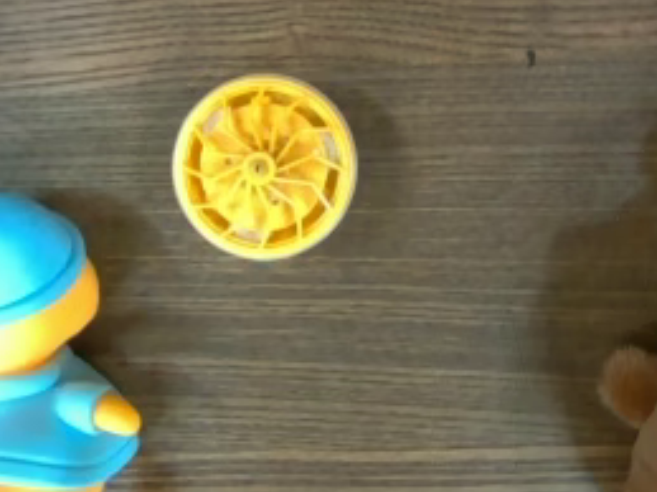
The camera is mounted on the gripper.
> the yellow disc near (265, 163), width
51mm.
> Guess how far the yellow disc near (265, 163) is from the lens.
229mm.
